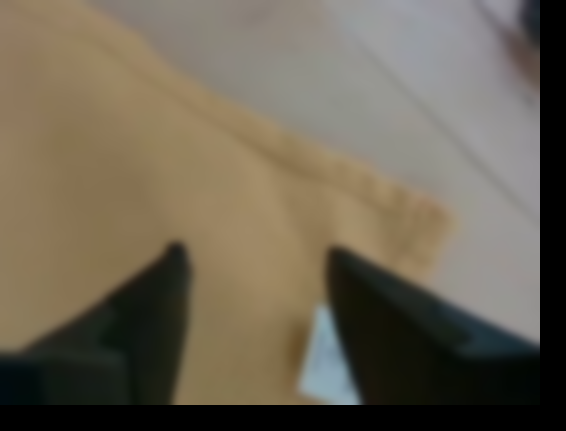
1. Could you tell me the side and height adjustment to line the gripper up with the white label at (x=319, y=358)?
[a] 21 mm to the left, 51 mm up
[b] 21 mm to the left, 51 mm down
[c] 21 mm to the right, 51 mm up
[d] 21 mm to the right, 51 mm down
[d]
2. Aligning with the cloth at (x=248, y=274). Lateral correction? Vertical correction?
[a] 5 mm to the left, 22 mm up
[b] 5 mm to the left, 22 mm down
[b]
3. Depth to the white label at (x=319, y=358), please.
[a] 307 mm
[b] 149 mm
[b]
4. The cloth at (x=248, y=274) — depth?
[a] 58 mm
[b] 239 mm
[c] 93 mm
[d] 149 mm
[d]
